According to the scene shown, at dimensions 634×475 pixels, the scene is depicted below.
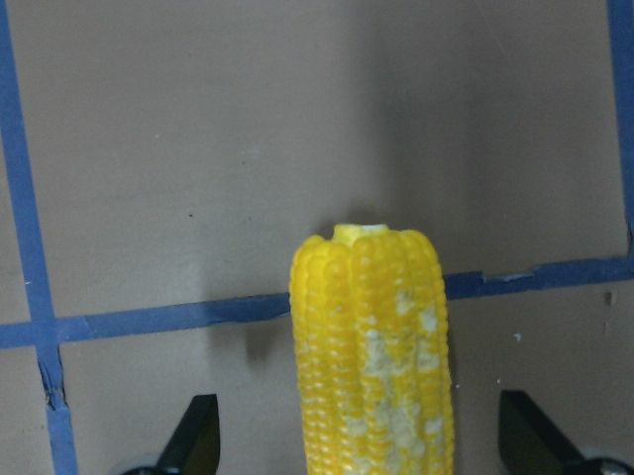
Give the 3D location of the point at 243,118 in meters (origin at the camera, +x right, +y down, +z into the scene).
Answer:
(-0.030, -0.046, 0.176)

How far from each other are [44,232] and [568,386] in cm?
21.4

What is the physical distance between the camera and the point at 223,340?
180mm

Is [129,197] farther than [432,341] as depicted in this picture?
Yes

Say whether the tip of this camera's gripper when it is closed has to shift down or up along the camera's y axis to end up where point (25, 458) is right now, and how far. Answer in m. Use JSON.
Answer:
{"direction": "down", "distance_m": 0.031}

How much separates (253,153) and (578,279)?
13.4 centimetres

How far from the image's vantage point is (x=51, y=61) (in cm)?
17.6

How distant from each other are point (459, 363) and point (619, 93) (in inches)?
4.71

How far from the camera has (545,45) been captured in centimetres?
17.2

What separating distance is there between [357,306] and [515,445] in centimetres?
6.2

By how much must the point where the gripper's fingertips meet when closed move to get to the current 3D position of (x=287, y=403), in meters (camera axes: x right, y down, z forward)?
(-0.025, 0.007, 0.021)

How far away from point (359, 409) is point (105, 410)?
110mm

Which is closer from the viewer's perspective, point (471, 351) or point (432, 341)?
point (432, 341)

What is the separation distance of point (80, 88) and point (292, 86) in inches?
3.22

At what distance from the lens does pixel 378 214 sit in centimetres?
17.7

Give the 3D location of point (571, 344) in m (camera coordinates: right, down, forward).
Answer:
(0.097, 0.042, 0.177)

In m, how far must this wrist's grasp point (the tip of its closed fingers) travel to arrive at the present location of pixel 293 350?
0.033

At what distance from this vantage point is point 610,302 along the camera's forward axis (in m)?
0.176

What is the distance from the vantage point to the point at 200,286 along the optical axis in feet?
0.588

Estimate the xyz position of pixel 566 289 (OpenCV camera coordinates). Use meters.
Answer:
(0.094, 0.020, 0.177)

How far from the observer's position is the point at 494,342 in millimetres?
178

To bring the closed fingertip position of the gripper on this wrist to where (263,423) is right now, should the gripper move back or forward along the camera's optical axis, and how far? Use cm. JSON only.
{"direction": "forward", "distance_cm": 2.1}

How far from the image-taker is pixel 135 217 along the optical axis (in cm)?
17.8

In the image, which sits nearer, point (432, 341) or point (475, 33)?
point (432, 341)

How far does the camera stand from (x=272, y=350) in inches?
7.09
